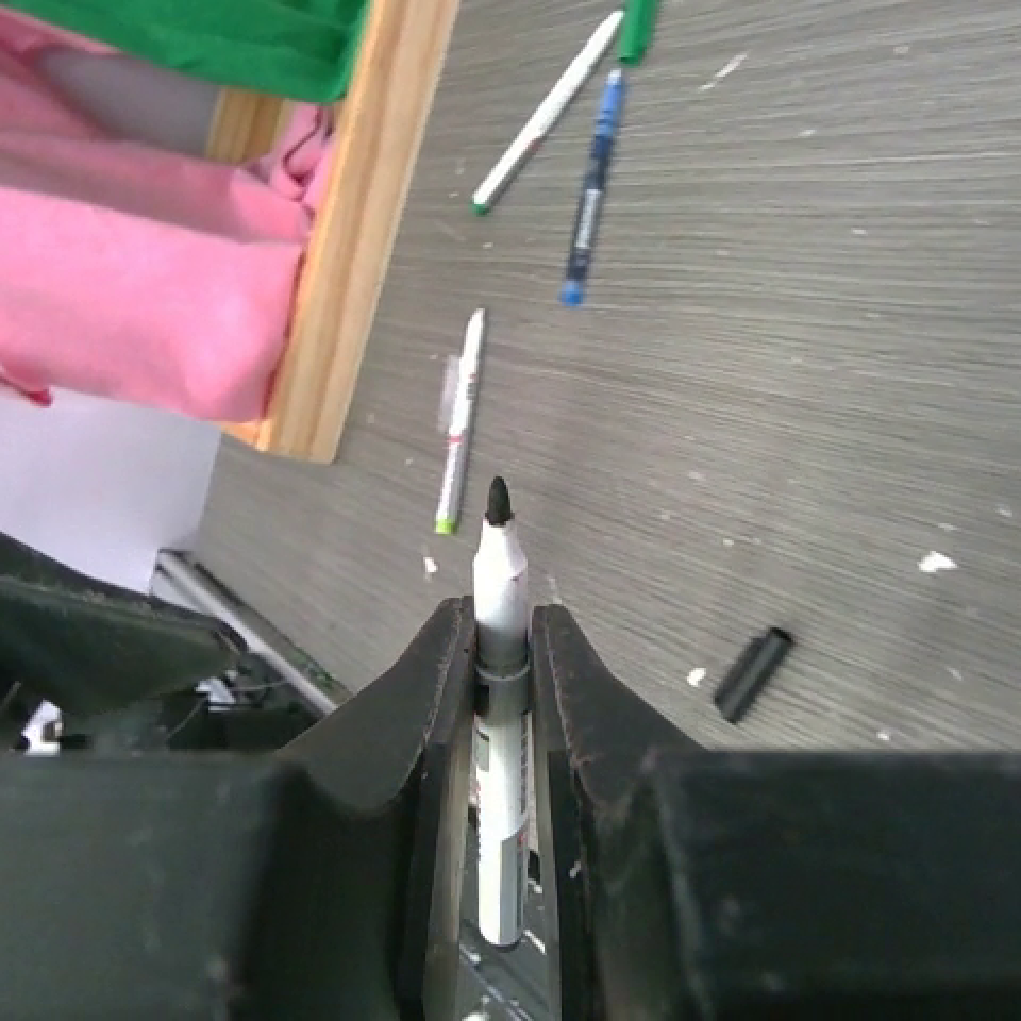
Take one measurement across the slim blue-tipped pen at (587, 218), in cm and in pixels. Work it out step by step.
Real span ≈ 12.0 cm
Opposite edges: (569, 305), (618, 70)
Span in pixels = √((618 − 569)² + (305 − 70)²) = 240 px
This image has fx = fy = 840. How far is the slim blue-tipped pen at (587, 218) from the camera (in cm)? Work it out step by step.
Distance from the camera = focal length × real span ÷ span in pixels = 840 × 12.0 ÷ 240 = 42.0 cm
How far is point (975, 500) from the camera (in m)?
0.28
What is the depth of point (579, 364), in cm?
41.8
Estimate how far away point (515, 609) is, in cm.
12.6
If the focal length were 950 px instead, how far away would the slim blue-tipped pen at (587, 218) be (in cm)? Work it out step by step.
Distance from the camera = focal length × real span ÷ span in pixels = 950 × 12.0 ÷ 240 = 47.5 cm
